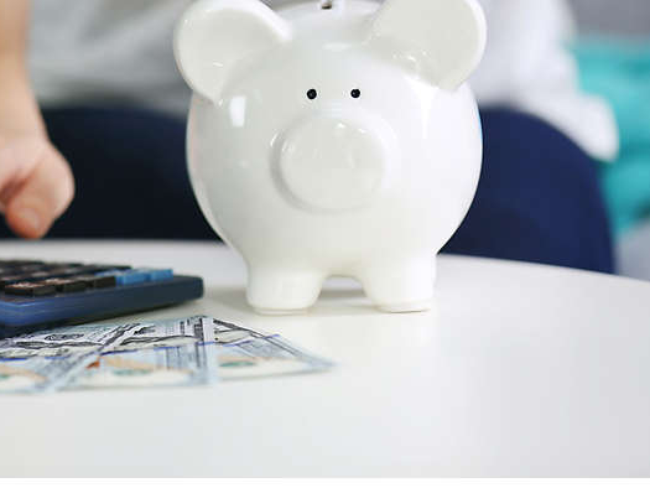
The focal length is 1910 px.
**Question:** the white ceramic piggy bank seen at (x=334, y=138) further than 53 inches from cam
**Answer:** No.

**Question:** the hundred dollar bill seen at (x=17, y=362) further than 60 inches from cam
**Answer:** No.

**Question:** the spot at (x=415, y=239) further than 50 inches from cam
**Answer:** No.

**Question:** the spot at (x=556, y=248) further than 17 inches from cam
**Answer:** Yes.

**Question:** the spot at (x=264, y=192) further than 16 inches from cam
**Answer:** Yes.

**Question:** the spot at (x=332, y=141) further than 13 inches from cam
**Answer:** Yes.

